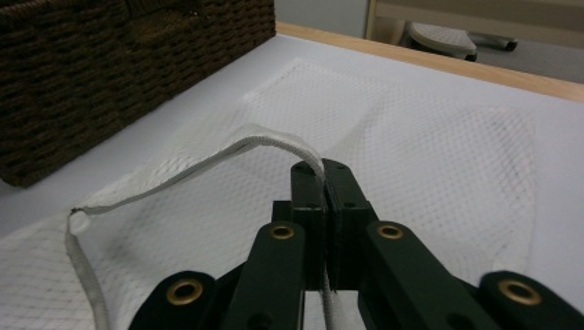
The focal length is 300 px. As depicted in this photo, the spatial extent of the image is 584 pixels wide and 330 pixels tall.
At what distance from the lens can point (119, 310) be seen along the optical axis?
17.2 centimetres

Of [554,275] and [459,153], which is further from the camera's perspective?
[459,153]

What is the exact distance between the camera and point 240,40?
39.2 cm

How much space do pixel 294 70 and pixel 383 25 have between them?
132.8cm

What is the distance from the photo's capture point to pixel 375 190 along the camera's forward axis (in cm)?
22.8

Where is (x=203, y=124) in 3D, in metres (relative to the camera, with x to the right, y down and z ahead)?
(-0.088, -0.040, 0.299)

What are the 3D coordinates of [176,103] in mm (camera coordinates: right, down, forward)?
(-126, -67, 328)

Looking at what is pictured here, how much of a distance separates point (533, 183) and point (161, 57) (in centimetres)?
34.9

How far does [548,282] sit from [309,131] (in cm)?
20.0

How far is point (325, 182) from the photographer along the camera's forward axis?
0.096m

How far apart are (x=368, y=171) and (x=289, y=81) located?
163 millimetres

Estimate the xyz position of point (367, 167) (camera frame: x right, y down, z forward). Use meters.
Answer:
(0.062, 0.002, 0.246)

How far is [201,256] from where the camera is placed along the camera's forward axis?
0.195 m

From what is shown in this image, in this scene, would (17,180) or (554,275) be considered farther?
(17,180)

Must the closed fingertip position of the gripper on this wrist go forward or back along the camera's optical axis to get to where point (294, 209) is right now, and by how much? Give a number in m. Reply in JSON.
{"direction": "back", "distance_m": 0.033}

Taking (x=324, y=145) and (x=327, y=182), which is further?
(x=324, y=145)

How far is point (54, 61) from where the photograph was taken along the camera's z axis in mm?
230

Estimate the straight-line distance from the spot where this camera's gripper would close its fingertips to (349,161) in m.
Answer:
0.145

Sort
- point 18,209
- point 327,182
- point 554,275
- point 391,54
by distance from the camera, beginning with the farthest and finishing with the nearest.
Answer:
point 391,54 → point 18,209 → point 554,275 → point 327,182

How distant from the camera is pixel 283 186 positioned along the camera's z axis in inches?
9.27

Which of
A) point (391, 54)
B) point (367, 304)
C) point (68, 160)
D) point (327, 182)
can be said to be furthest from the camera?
point (391, 54)

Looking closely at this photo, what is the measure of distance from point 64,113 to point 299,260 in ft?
0.898

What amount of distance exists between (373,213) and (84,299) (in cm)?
18.8

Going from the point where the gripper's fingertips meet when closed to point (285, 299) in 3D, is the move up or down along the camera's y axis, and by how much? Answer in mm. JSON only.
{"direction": "down", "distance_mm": 17}

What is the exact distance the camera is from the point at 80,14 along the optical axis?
23.5cm

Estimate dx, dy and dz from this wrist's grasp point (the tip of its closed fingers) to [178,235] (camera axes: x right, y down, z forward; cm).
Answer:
(-8.7, 4.3, 9.4)

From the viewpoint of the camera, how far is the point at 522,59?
1568 mm
